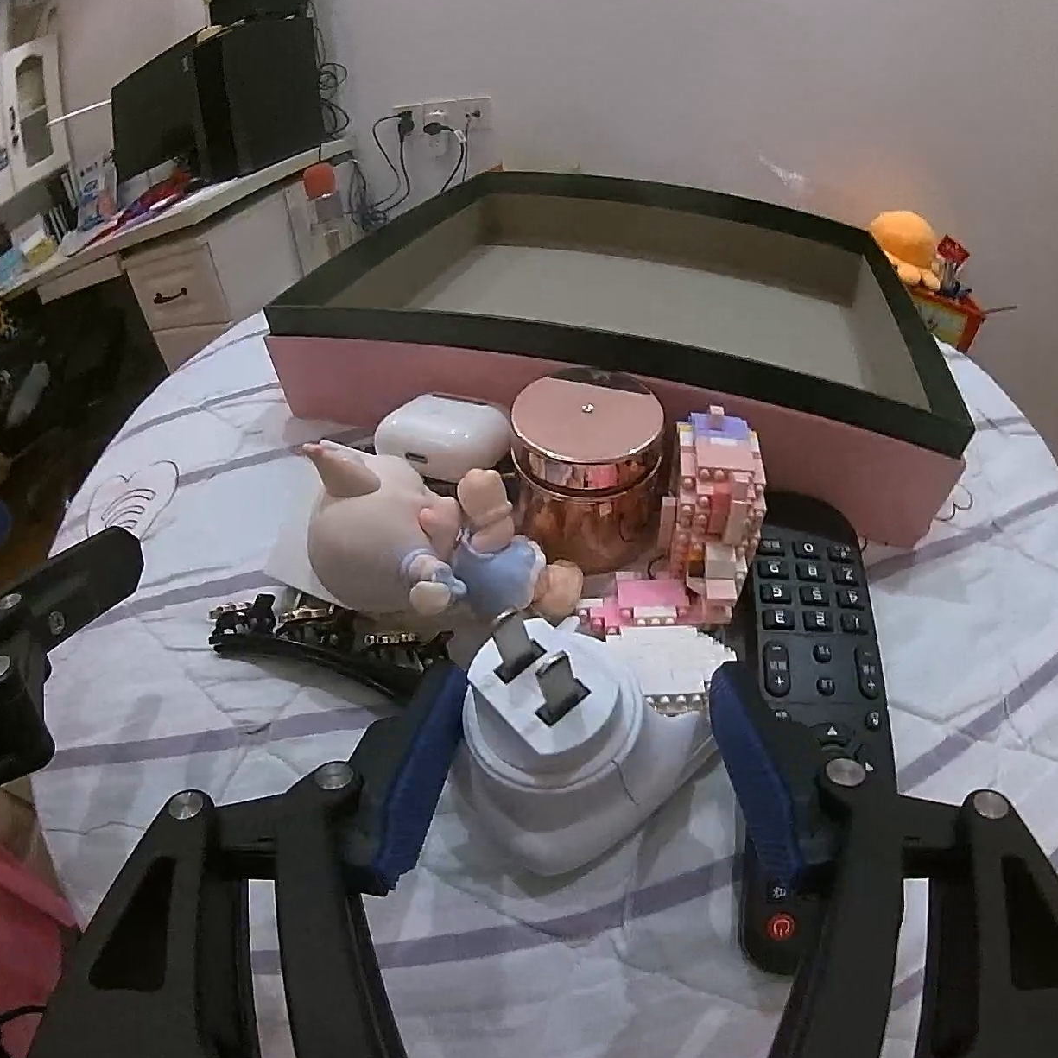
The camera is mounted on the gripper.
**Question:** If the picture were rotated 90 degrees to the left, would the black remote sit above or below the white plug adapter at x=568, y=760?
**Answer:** Above

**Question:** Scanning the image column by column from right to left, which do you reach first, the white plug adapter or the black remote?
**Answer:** The black remote

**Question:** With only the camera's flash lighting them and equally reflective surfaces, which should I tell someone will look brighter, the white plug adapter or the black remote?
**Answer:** The white plug adapter

